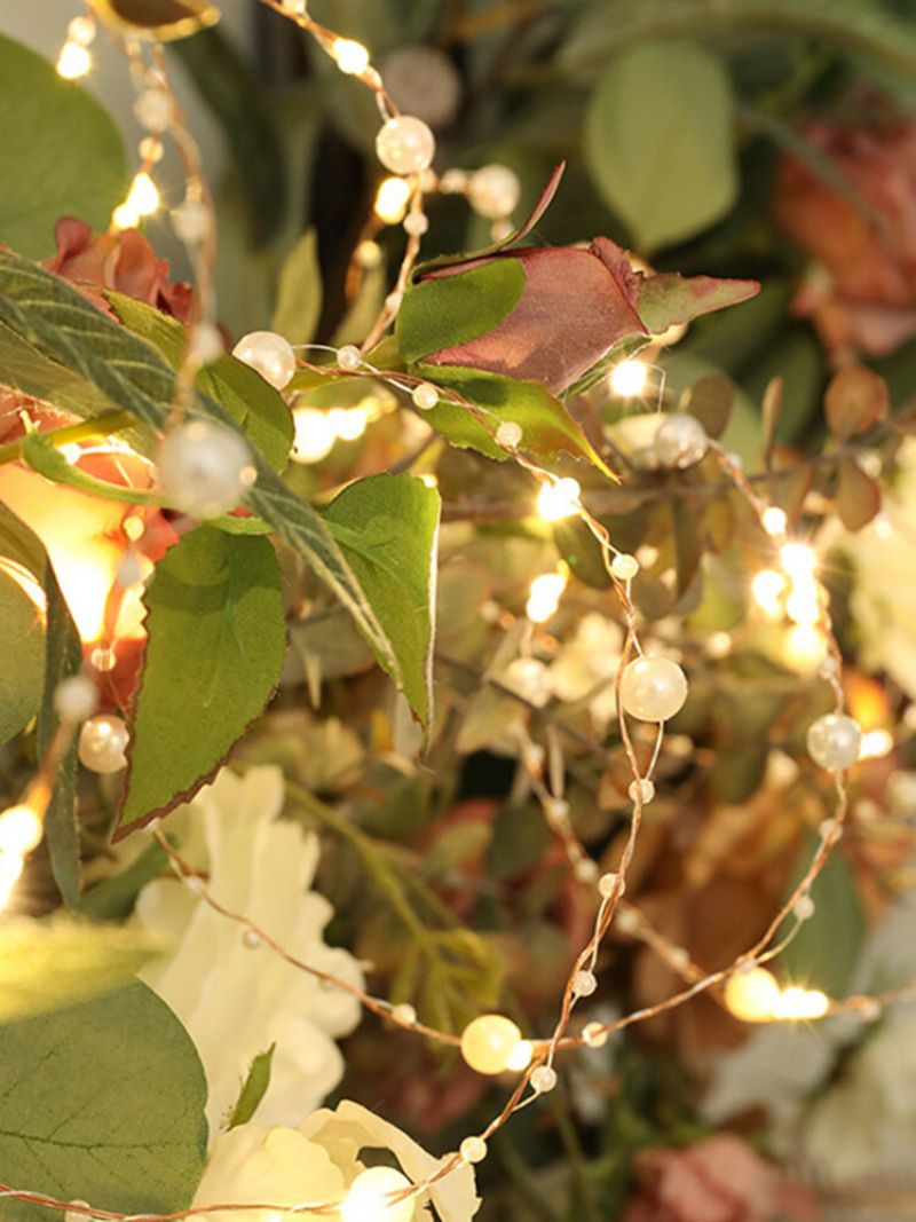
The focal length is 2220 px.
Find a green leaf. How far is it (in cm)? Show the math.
Position in the image: (200, 667)
Opposite edges: (125, 835), (242, 536)
Apparent size = sqrt((242 - 125)^2 + (835 - 536)^2) = 321 px
Real size: about 3.4 cm
Depth = focal length * real size / apparent size = 2220 * 3.4 / 321 = 23.5 cm
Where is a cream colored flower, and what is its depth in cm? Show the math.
Position in the image: (238, 972)
Opposite edges: (226, 770), (277, 1122)
Apparent size = sqrt((277 - 226)^2 + (1122 - 770)^2) = 356 px
Real size: about 4.7 cm
Depth = focal length * real size / apparent size = 2220 * 4.7 / 356 = 29.3 cm
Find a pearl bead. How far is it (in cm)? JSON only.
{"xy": [204, 468], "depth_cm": 18.5}
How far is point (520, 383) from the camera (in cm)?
24.0
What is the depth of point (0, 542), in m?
0.242
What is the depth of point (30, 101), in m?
0.301
